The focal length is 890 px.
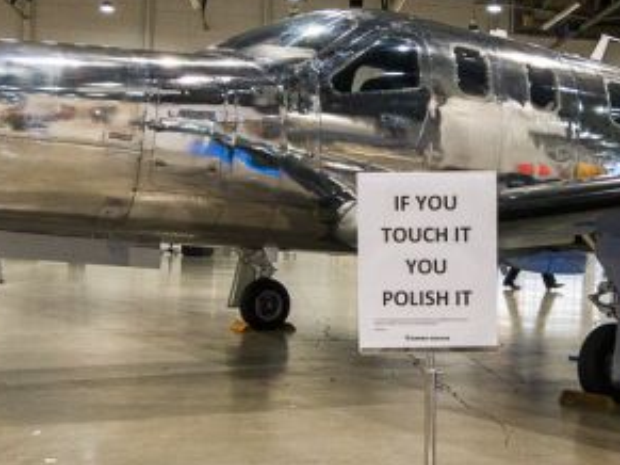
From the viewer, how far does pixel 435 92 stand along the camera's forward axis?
23.7ft

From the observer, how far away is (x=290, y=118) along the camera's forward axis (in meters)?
6.70

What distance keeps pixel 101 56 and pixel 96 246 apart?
4.86 feet

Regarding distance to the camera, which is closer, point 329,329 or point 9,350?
point 9,350

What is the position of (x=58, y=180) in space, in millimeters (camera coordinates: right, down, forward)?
(-1729, -359, 6027)

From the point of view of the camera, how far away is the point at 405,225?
263 cm

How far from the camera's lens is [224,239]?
705 cm

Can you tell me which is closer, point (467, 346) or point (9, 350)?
point (467, 346)

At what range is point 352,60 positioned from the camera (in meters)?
6.97

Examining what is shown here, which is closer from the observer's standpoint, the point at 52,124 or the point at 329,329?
the point at 52,124

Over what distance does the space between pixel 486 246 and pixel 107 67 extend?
428 centimetres

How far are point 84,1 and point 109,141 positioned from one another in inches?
1109

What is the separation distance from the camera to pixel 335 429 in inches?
237

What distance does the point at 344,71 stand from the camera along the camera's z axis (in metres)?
6.91

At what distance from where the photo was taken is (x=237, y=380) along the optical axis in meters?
7.76

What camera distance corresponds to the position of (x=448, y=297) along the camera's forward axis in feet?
8.62

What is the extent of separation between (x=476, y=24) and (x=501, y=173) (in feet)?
83.1

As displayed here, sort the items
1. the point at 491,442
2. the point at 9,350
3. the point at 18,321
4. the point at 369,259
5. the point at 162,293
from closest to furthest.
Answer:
the point at 369,259 → the point at 491,442 → the point at 9,350 → the point at 18,321 → the point at 162,293

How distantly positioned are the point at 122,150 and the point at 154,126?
0.93ft

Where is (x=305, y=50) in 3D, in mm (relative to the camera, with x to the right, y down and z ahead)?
(-41, -1412, 7006)

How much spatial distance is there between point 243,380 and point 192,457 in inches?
106

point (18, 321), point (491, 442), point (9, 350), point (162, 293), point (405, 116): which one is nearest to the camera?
point (491, 442)

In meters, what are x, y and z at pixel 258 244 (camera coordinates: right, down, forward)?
(-0.42, 0.10, 7.30)
